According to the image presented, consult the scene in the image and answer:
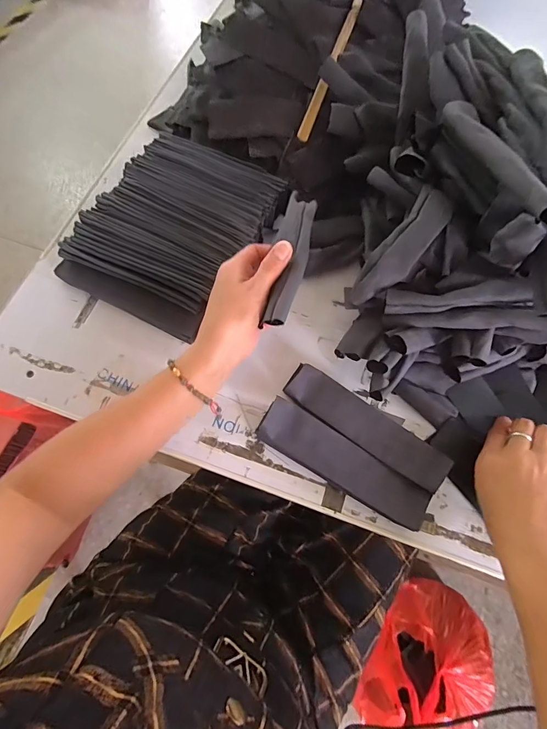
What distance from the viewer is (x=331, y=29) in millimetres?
539

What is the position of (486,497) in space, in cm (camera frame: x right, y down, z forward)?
(20.4, 12.7, 37.3)

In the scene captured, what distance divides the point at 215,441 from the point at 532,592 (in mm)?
314

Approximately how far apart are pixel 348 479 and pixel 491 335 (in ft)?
0.688

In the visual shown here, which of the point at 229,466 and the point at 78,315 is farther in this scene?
the point at 78,315

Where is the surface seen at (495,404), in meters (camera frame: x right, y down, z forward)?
(0.256, 0.047, 0.449)

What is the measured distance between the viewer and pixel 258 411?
1.443 ft

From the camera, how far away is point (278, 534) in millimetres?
545

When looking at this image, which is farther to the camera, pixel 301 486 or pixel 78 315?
pixel 78 315

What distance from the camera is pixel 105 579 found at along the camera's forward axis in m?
0.471

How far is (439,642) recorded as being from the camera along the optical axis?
2.776ft

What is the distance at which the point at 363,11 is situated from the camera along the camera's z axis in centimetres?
56.9

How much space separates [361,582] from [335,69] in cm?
64.0

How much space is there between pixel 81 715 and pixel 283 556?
364 mm

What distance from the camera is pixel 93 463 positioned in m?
0.338

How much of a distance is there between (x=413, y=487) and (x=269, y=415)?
0.544ft

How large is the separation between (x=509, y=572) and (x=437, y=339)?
22.5 centimetres

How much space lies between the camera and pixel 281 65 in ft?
1.753

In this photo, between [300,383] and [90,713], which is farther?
[300,383]

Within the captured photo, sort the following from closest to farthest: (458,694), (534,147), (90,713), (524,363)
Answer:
(90,713)
(534,147)
(524,363)
(458,694)

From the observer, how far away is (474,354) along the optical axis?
15.36 inches

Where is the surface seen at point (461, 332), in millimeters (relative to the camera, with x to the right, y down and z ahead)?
(194, -33, 402)

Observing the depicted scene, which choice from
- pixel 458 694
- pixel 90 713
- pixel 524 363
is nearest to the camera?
pixel 90 713
